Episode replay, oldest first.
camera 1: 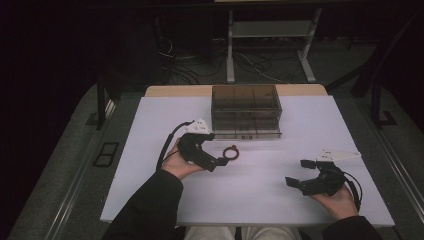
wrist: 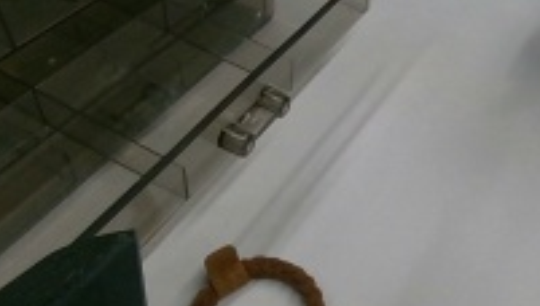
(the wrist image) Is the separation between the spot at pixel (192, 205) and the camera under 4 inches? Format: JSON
{"value": false}
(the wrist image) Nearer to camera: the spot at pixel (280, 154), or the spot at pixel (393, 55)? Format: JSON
{"value": "spot at pixel (280, 154)"}
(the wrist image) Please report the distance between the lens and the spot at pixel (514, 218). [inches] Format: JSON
{"value_in": 10.0}
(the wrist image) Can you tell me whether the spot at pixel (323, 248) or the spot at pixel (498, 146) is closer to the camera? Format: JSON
{"value": "spot at pixel (323, 248)"}
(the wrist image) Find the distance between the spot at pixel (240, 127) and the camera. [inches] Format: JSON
{"value_in": 8.8}
